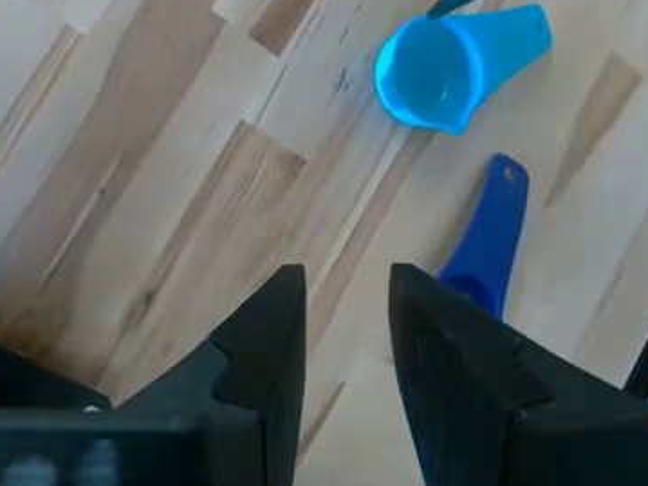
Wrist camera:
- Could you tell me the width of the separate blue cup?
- 5.6 cm.
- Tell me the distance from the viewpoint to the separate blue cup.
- 31.5 cm.
